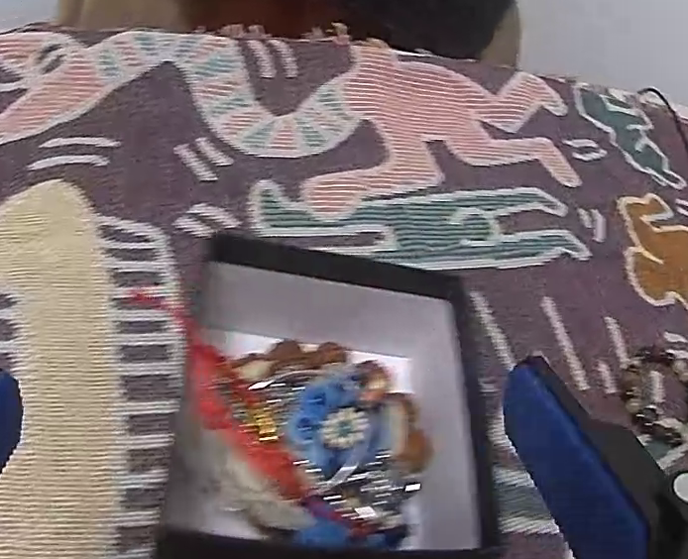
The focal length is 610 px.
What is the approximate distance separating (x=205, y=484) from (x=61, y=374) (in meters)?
0.087

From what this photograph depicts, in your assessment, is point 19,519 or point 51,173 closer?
point 19,519

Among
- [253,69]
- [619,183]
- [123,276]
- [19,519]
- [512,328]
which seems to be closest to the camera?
[19,519]

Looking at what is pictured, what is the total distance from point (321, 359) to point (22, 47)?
27.6cm

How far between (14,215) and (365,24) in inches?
17.91

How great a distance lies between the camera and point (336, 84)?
0.414 m

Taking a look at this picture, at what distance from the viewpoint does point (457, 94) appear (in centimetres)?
45.9

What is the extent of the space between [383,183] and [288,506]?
0.233 metres

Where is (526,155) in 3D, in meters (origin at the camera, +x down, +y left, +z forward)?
(-0.091, -0.142, 0.447)

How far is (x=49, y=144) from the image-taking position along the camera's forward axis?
1.012 ft

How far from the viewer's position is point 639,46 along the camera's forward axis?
1.084m

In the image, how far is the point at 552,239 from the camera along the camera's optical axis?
1.259 ft

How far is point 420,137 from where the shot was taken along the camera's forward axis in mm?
416

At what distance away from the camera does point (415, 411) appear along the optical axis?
25.1cm

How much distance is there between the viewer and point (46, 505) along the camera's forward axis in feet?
0.627

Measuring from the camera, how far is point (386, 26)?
606mm

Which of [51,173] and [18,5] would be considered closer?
[51,173]

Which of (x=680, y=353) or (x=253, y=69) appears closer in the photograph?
(x=680, y=353)

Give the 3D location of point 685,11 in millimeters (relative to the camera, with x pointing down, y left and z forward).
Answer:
(-479, -679, 959)

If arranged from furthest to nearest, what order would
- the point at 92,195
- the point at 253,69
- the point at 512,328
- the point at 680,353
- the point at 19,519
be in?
the point at 253,69
the point at 680,353
the point at 512,328
the point at 92,195
the point at 19,519

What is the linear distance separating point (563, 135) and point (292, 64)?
0.774 ft

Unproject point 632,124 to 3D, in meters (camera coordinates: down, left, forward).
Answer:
(-0.138, -0.283, 0.527)

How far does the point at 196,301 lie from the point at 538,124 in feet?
1.213
